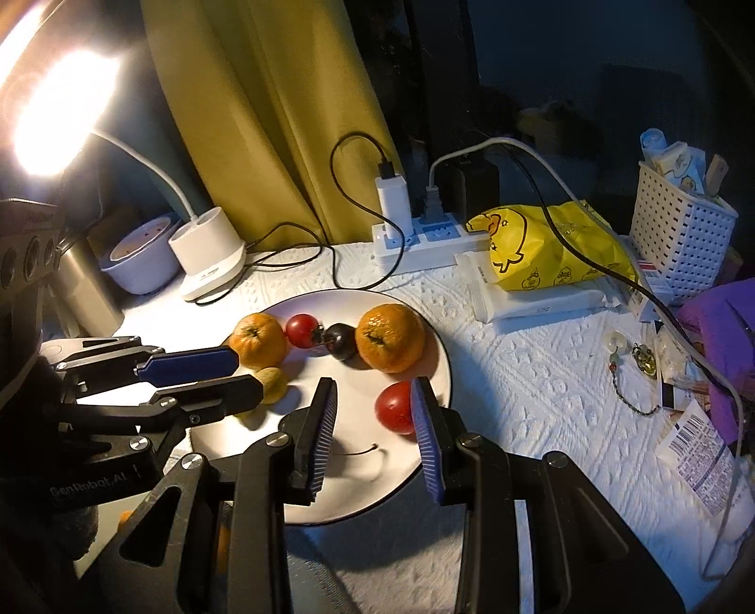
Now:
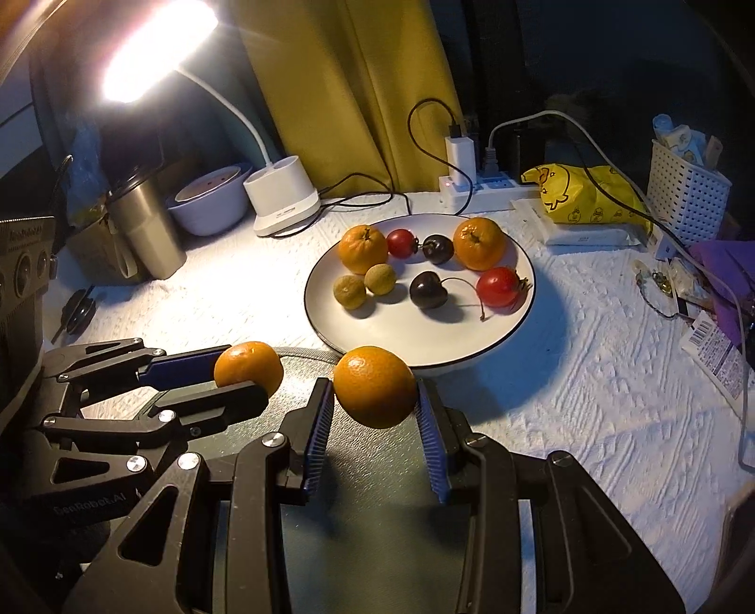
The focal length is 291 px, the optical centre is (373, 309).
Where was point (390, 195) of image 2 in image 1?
[319, 248]
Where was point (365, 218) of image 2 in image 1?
[285, 282]
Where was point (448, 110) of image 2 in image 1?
[376, 144]
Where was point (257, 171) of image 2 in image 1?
[183, 225]
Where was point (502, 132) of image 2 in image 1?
[444, 166]
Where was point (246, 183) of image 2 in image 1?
[171, 241]
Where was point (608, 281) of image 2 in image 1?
[569, 370]
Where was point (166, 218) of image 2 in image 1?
[99, 280]
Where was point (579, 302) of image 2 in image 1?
[523, 409]
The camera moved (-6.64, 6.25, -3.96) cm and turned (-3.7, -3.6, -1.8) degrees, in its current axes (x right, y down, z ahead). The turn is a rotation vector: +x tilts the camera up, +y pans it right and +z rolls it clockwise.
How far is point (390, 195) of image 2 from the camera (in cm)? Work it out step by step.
Same point in image 1: (319, 248)
Lens distortion: small
Without the rotation = (319, 248) rotated by (3.7, 3.6, 1.8) degrees = (339, 227)
Parallax in x = 339 - 390 = -51 px
Pixels from centre = 339 - 373 = -34 px
Depth = (focal length * move right - pixels from centre * move ahead) / parallax = (291 * (-6.64) - (-34) * (-3.96)) / (-51) = (-1932.24 - 134.64) / (-51) = -2066.88 / (-51) = 40.5 cm
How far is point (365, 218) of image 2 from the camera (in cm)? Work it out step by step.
Same point in image 1: (285, 282)
Lens distortion: small
Without the rotation = (285, 282) rotated by (3.7, 3.6, 1.8) degrees = (305, 261)
Parallax in x = 305 - 365 = -60 px
Pixels from centre = 305 - 373 = -68 px
Depth = (focal length * move right - pixels from centre * move ahead) / parallax = (291 * (-6.64) - (-68) * (-3.96)) / (-60) = (-1932.24 - 269.28) / (-60) = -2201.52 / (-60) = 36.7 cm
